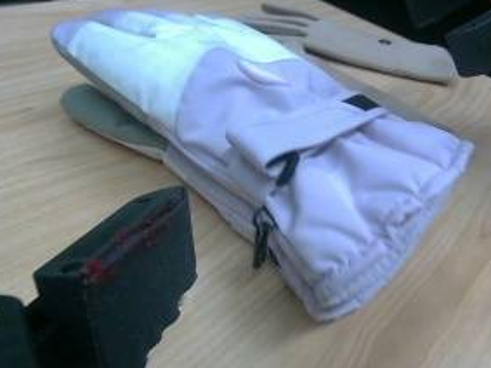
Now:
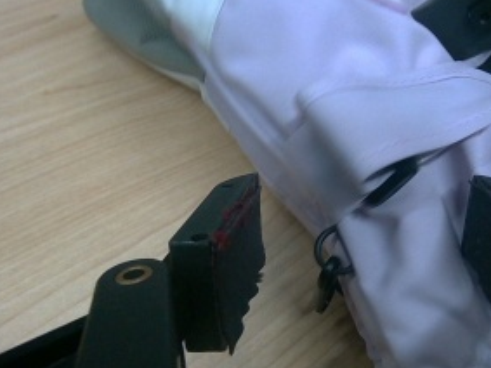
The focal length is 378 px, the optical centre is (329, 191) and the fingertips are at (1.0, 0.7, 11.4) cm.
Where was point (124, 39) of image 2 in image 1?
[98, 124]
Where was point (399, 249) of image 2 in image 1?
[297, 203]
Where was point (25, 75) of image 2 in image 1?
[8, 150]
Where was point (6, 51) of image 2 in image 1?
out of view
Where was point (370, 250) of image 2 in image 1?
[281, 209]
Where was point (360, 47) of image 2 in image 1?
[265, 109]
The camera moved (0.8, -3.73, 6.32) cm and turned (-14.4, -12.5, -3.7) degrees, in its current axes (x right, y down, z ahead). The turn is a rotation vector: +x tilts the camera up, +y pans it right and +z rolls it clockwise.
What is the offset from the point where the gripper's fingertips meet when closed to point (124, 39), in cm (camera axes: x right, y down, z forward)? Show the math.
Match in image 1: (98, 124)
Lens distortion: small
Corrected for the turn = (98, 124) rotated by (14.4, 12.5, 3.7) degrees = (194, 19)
Parallax in x = 194 − 124 = 70 px
Pixels from centre = 194 − 329 = -135 px
Depth = (focal length × move right − pixels from centre × move ahead) ÷ parallax = (378 × 0.8 − (-135) × 6.32) ÷ 70 = (302.4 − (-853.2)) ÷ 70 = 1155.6 ÷ 70 = 16.5 cm
Right of the camera ≈ -9.0 cm
Down from the camera ≈ -6.8 cm
Offset = (right, down, depth) − fingertips = (-9.0, -6.8, 16.5) − (1.0, 0.7, 11.4) = (-10.0, -7.5, 5.1) cm
Between the fingers? no
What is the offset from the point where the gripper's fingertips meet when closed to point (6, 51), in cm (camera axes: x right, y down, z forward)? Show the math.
Match in image 1: out of view, so can't triangulate
Depth ≈ 19.1 cm
Right of the camera ≈ -16.5 cm
Down from the camera ≈ -7.2 cm
Offset = (right, down, depth) − fingertips = (-16.5, -7.2, 19.1) − (1.0, 0.7, 11.4) = (-17.5, -7.9, 7.7) cm
Between the fingers? no
